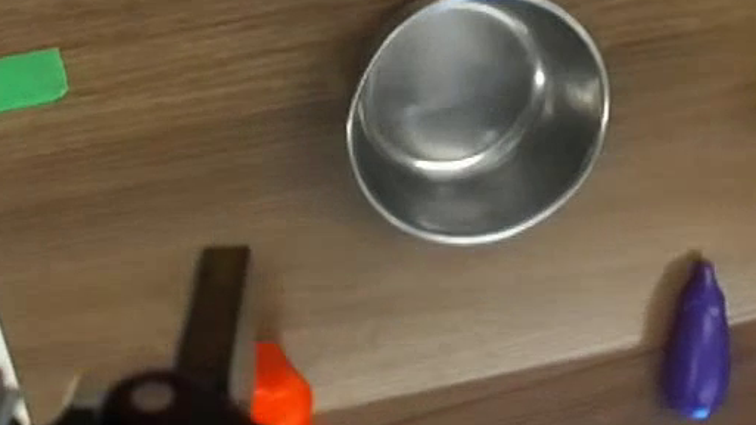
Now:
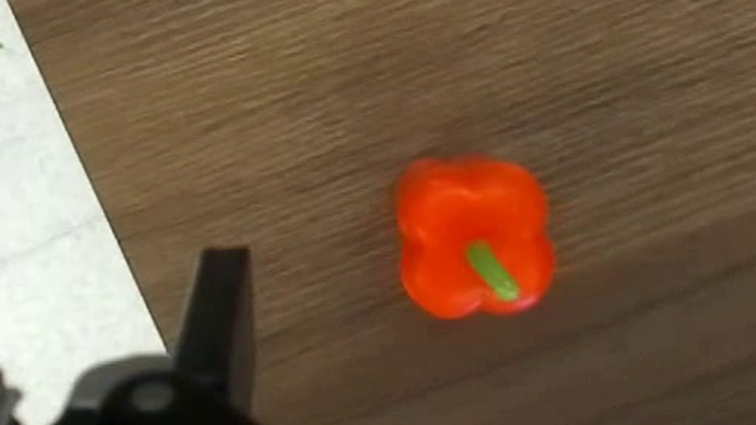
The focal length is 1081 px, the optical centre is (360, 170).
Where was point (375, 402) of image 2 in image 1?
out of view
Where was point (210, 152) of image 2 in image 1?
[89, 318]
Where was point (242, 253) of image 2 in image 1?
on the gripper
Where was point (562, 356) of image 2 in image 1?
out of view
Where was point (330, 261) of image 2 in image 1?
hidden
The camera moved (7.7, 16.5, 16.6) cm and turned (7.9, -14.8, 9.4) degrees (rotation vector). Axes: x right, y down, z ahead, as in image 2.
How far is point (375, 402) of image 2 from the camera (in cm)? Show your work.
Match in image 1: out of view, so can't triangulate
Depth ≈ 40.3 cm
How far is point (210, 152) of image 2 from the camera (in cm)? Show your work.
Match in image 1: (89, 318)
Lens distortion: small
Without the rotation = (89, 318) rotated by (-7.9, 14.8, -9.4) degrees = (409, 488)
Parallax in y = 488 - 152 = 336 px
Pixels from centre = 488 - 170 = 318 px
Depth = (focal length × move down - pixels from centre × move ahead) / parallax = (1081 × 16.5 - 318 × 16.6) / 336 = (17836.5 - 5278.8) / 336 = 12557.7 / 336 = 37.4 cm
